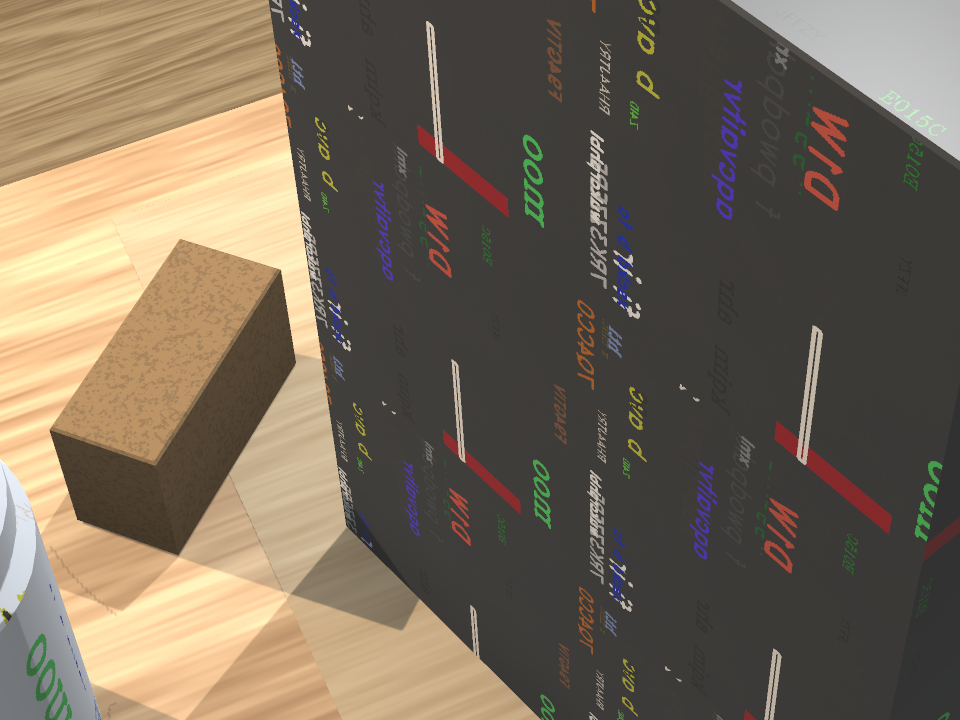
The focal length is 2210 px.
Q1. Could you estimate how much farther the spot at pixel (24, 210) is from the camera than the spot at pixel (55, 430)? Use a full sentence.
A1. Compared with the spot at pixel (55, 430), the spot at pixel (24, 210) is farther from the lens by 0.120 metres.

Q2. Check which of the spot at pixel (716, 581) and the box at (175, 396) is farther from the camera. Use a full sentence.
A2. Of the pair the spot at pixel (716, 581) and the box at (175, 396), the one farther out is the box at (175, 396).

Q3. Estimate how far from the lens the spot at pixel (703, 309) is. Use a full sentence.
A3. The range from the camera to the spot at pixel (703, 309) is 0.423 metres.

